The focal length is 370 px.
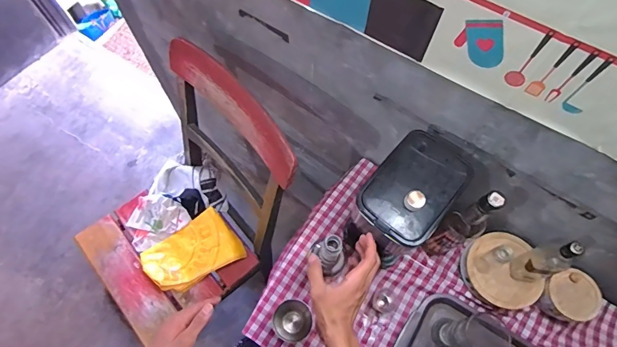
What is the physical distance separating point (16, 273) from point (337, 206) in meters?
1.343

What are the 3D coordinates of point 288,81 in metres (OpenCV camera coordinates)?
(-0.046, -0.213, 0.861)

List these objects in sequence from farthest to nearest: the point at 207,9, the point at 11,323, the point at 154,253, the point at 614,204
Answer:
the point at 11,323, the point at 154,253, the point at 207,9, the point at 614,204

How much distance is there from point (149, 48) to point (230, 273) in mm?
708

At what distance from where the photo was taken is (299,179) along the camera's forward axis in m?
1.534

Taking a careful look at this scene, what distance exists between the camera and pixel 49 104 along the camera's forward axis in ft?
5.458

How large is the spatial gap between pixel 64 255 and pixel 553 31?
1.680m

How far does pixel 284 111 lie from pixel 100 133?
1.126m

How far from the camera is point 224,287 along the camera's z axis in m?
1.071

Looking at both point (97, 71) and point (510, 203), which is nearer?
point (510, 203)

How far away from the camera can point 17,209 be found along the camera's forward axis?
153.3 centimetres

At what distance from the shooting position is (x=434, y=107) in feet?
2.087

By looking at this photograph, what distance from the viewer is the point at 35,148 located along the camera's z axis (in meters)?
1.643

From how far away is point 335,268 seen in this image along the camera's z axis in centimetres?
65.0

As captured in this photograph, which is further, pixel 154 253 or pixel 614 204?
pixel 154 253

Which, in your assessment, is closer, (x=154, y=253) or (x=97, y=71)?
(x=154, y=253)

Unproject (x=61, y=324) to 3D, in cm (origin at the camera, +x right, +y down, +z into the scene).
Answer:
(-90.1, 55.1, 135.9)

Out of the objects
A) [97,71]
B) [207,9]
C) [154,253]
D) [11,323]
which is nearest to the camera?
[207,9]

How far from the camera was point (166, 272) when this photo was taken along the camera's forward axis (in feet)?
3.344

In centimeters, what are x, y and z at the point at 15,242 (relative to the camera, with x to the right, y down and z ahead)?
(-114.8, 27.2, 145.8)

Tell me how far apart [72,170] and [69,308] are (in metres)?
0.567

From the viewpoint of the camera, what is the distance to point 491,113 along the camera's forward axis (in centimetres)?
59.1

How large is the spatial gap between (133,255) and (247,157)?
55.9cm
